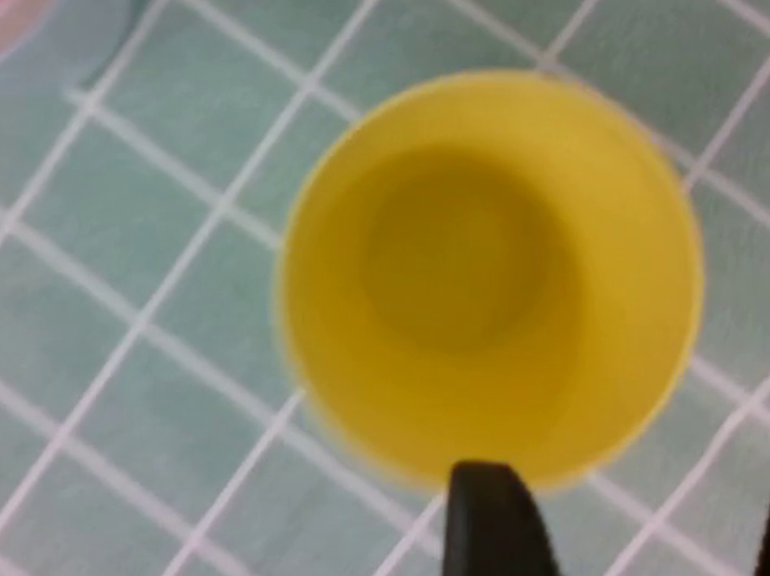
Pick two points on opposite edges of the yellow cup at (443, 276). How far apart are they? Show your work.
Real size ≈ 8.0 cm
Edges: (282, 272), (703, 285)
Size in pixels = √((703 − 282)² + (285 − 272)²) = 421 px
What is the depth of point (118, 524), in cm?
29.1
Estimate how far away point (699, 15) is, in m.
0.276
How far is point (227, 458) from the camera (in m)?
0.288
